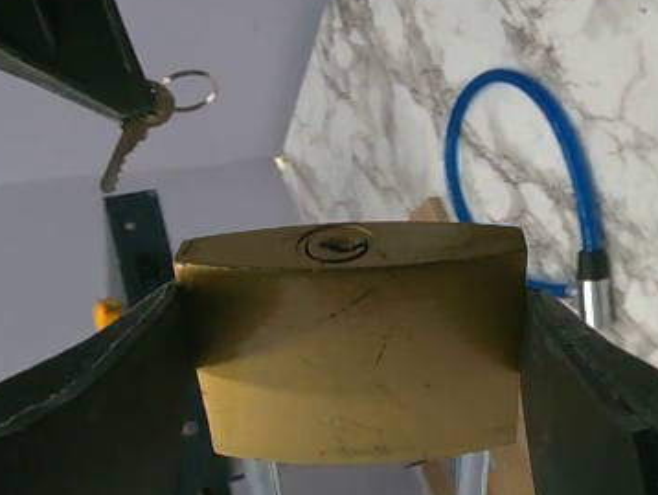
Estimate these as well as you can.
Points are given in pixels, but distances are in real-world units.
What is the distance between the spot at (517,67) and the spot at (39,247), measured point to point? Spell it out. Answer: sixty-seven centimetres
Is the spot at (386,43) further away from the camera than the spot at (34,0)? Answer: yep
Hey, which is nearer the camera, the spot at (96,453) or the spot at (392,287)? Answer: the spot at (96,453)
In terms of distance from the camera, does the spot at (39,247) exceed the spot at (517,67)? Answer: yep
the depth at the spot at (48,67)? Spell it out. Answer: twenty-five centimetres
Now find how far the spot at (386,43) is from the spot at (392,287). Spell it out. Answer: seventy-one centimetres
